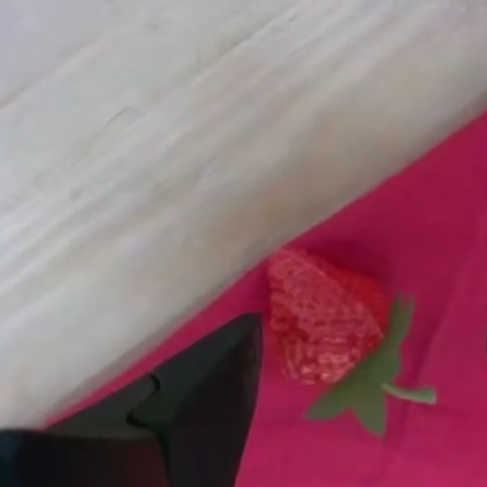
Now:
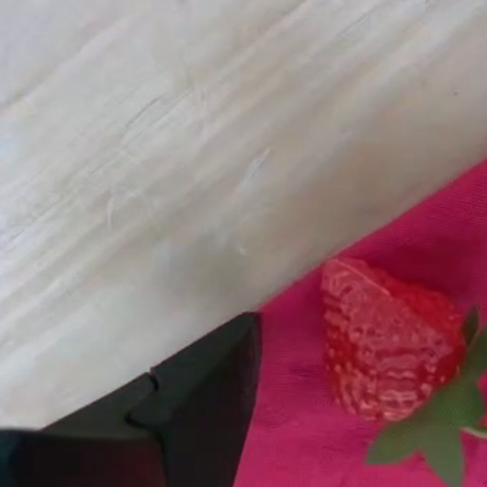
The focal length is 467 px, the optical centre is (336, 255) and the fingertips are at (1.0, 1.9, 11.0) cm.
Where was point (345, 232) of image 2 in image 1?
[287, 228]
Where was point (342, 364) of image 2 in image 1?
[286, 335]
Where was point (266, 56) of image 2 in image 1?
[222, 77]
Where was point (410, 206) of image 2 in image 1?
[343, 205]
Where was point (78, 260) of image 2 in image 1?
[52, 247]
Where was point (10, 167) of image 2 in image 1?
out of view
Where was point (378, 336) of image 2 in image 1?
[316, 309]
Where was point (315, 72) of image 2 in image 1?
[263, 92]
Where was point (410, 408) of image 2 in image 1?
[343, 369]
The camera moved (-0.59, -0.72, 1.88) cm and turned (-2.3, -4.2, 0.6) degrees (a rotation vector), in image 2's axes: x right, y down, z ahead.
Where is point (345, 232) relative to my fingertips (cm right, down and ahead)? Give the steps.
In image 1: (287, 228)
Lens distortion: small
Without the rotation = (287, 228) rotated by (2.3, 4.2, -0.6) degrees = (321, 210)
Disparity in x = 321 - 345 = -24 px
Pixels from centre = 321 - 336 = -15 px
Depth = (focal length · move right - pixels from centre · move ahead) / disparity = (467 · (-0.59) - (-15) · 1.88) / (-24) = (-275.53 - (-28.2)) / (-24) = -247.33 / (-24) = 10.3 cm
Right of the camera = (x - centre x) · depth / focal length = (345 - 336) · 10.3 / 467 = 0.2 cm
Down from the camera = (y - centre y) · depth / focal length = (232 - 255) · 10.3 / 467 = -0.5 cm
Offset = (right, down, depth) - fingertips = (0.2, -0.5, 10.3) - (1.0, 1.9, 11.0) = (-0.8, -2.4, -0.7) cm
If I closed now, would that point be between the fingertips? no
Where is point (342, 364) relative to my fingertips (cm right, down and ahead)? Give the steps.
In image 1: (286, 335)
Lens distortion: small
Without the rotation = (286, 335) rotated by (2.3, 4.2, -0.6) degrees = (321, 316)
Disparity in y = 316 - 364 = -48 px
Pixels from centre = 316 - 255 = 61 px
Depth = (focal length · move down - pixels from centre · move ahead) / disparity = (467 · (-0.72) - 61 · 1.88) / (-48) = (-336.24 - 114.68) / (-48) = -450.92 / (-48) = 9.4 cm
Right of the camera = (x - centre x) · depth / focal length = (342 - 336) · 9.4 / 467 = 0.1 cm
Down from the camera = (y - centre y) · depth / focal length = (364 - 255) · 9.4 / 467 = 2.2 cm
Offset = (right, down, depth) - fingertips = (0.1, 2.2, 9.4) - (1.0, 1.9, 11.0) = (-0.9, 0.3, -1.6) cm
If I closed now, would that point be between the fingertips? yes
